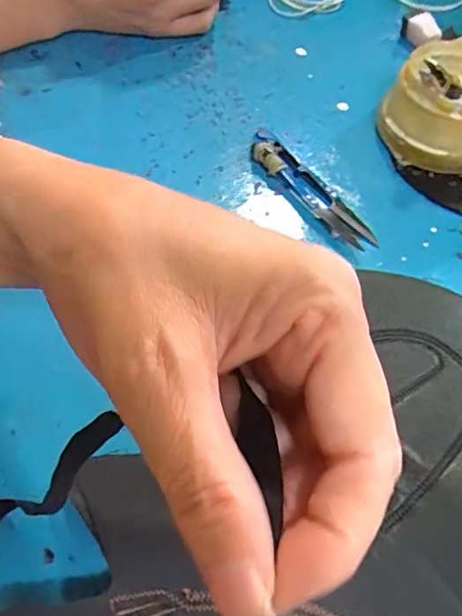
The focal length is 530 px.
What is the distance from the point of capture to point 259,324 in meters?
0.125

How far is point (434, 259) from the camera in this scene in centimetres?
31.0

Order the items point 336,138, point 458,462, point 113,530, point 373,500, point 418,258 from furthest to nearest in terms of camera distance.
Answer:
1. point 336,138
2. point 418,258
3. point 458,462
4. point 113,530
5. point 373,500

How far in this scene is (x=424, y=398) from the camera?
0.257m

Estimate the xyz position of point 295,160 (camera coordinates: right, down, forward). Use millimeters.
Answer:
(42, -95, 341)

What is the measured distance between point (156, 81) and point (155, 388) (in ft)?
1.091

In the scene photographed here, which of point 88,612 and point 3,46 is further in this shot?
point 3,46

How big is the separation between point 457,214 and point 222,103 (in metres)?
0.178

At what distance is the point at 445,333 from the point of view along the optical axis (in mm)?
282

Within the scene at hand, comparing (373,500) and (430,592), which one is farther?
(430,592)

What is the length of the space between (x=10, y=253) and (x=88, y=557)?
0.135 m

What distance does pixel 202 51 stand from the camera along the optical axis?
15.97 inches

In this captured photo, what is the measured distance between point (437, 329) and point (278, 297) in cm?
18.9

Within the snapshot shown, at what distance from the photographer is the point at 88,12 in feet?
1.233

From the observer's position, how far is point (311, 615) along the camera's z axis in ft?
0.657

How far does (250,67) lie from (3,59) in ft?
0.593

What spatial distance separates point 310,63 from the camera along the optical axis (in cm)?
40.6

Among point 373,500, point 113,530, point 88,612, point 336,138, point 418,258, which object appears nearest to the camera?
point 373,500

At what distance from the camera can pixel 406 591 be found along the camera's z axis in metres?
0.209

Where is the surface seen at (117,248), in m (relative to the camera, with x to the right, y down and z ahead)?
(-0.026, -0.014, 0.122)

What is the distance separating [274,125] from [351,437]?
29.1 centimetres

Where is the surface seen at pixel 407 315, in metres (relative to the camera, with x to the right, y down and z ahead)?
(0.094, 0.004, 0.284)

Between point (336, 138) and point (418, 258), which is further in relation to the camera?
point (336, 138)
